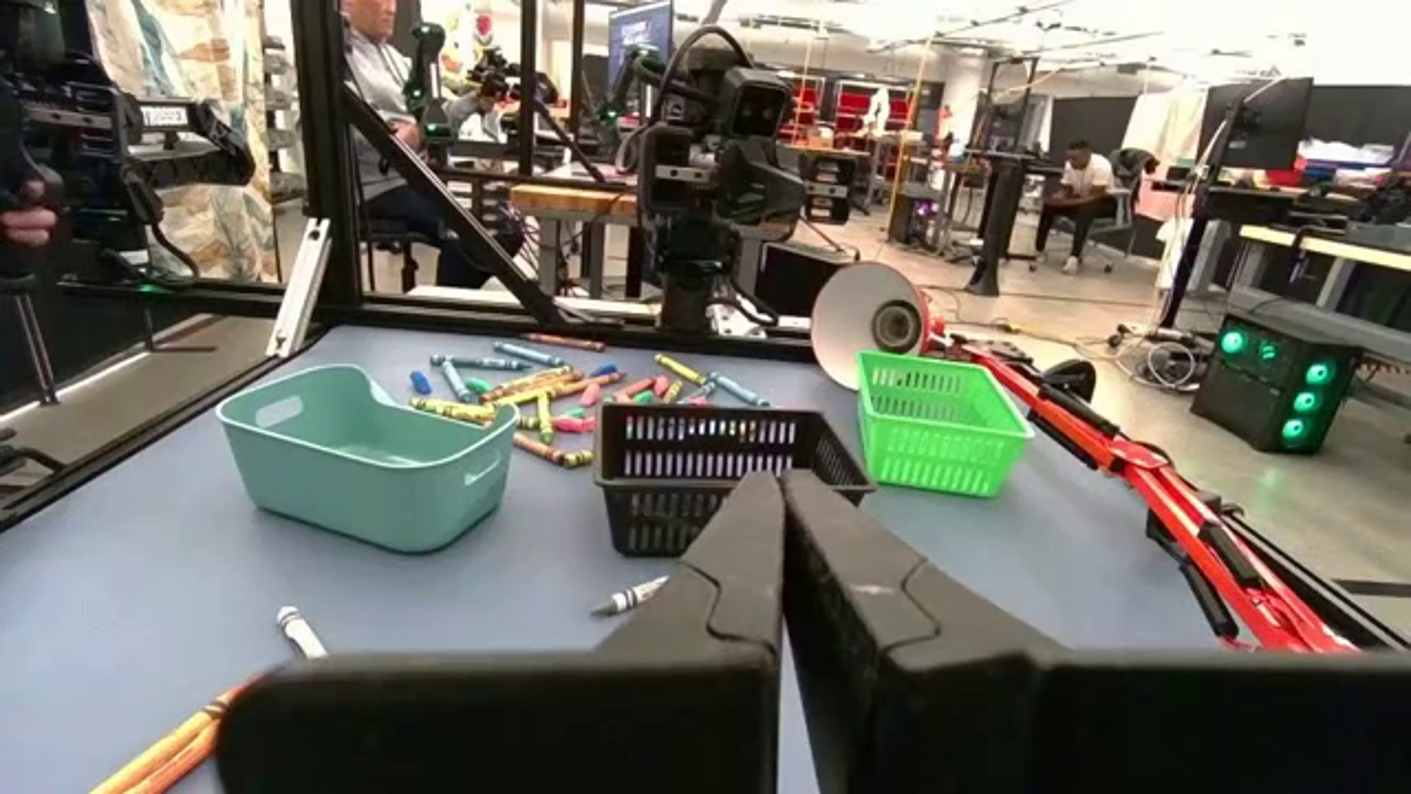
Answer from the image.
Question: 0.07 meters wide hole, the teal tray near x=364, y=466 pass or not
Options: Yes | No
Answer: No

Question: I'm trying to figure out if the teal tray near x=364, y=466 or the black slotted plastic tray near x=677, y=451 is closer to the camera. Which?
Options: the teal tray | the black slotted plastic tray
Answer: the teal tray

